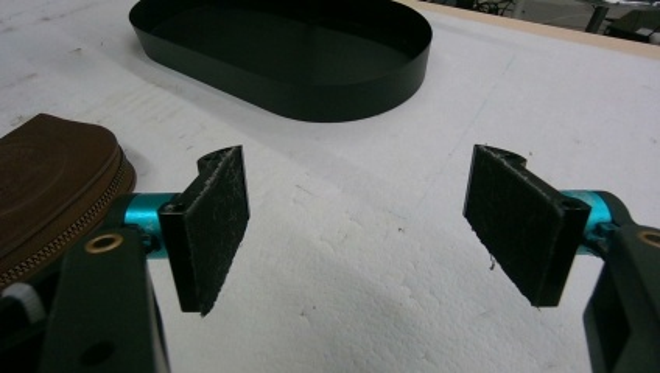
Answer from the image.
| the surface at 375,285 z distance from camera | 15.1 centimeters. |
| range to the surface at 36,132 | 19.8 centimeters. |
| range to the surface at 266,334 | 13.9 centimeters. |
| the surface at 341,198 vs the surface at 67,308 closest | The surface at 67,308. |
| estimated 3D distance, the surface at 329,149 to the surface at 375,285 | 9.4 centimeters. |
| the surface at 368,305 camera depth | 14.5 centimeters. |
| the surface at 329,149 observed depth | 21.4 centimeters. |
